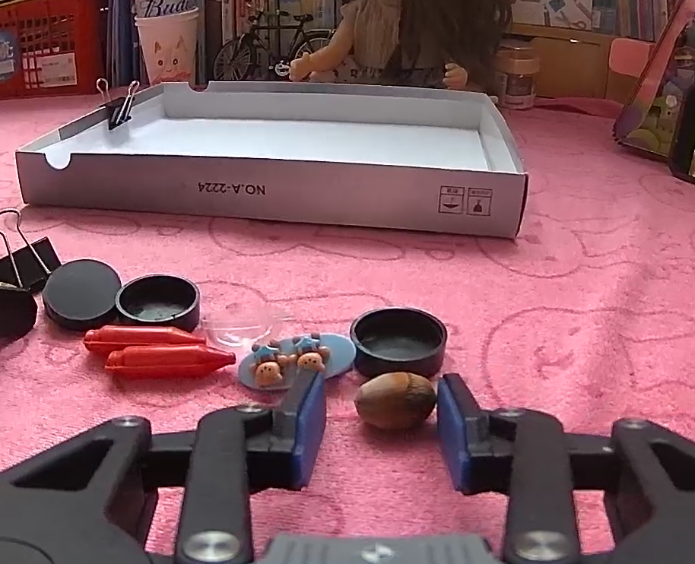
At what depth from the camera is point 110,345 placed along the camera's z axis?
0.624 feet

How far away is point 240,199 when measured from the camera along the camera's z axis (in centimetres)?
29.3

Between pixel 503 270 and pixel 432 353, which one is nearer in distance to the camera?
pixel 432 353

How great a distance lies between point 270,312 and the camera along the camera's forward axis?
22.7cm

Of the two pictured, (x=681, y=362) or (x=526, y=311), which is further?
(x=526, y=311)

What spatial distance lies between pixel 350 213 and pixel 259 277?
0.065 m

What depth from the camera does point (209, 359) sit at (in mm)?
188

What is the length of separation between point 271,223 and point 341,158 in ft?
0.389

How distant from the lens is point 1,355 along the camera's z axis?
192 mm

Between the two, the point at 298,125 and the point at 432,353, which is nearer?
the point at 432,353

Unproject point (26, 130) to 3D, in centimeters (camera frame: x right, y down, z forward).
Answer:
(-33.0, -14.9, 49.8)

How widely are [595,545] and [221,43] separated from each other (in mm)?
686

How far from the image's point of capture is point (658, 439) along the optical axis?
0.079 m

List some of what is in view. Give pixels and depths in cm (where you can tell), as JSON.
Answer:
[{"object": "oblong brown nut", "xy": [396, 400], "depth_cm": 16.4}, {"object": "blue oval badge", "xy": [296, 361]}]

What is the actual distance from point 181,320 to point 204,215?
0.361 feet

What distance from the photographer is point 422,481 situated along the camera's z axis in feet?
0.497

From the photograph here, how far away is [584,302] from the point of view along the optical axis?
0.232 metres

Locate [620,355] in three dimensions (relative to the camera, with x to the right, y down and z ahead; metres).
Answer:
(0.104, 0.029, 0.199)
